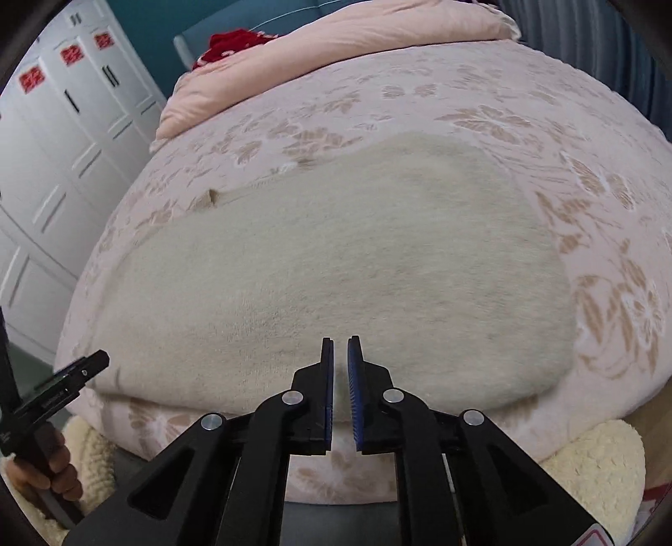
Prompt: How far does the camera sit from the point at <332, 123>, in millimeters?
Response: Estimated at 373 mm.

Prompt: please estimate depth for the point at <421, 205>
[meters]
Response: I'd estimate 0.188 m.

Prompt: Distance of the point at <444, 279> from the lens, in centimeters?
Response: Somewhere near 15.1 cm.

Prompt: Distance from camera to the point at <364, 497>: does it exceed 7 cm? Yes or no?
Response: yes

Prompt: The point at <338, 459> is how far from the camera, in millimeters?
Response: The point at <338, 459> sits about 142 mm away.

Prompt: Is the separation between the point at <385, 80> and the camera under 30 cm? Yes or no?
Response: no

